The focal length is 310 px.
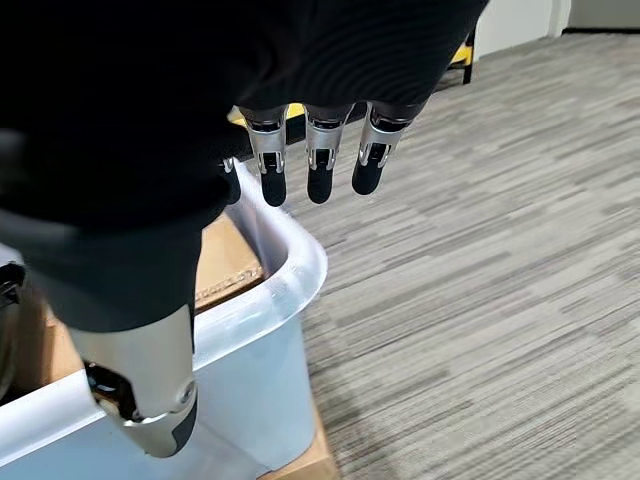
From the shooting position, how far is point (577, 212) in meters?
0.828

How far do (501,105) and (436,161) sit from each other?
53.5cm

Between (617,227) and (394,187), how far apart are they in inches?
23.14

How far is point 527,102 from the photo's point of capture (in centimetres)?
135.0

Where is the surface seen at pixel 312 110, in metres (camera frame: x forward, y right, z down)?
(0.135, 0.003, -0.062)

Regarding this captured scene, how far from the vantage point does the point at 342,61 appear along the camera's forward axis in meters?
0.066

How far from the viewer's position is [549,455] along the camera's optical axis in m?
0.460

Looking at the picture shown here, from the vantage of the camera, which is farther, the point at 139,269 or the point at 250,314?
the point at 250,314

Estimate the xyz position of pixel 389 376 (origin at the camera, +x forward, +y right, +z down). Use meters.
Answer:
(0.608, 0.162, 0.233)

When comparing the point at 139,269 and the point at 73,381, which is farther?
the point at 73,381

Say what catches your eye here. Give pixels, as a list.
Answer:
- plastic box (291, 264)

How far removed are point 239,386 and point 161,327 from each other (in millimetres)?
203

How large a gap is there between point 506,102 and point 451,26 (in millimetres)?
1715

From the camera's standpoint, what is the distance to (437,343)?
63.8 centimetres

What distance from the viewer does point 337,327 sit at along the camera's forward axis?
0.727 metres

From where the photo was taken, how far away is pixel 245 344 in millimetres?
205

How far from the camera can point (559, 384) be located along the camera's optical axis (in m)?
0.528

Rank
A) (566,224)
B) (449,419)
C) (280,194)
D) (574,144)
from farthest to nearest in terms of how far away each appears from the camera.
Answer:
(574,144) → (566,224) → (449,419) → (280,194)
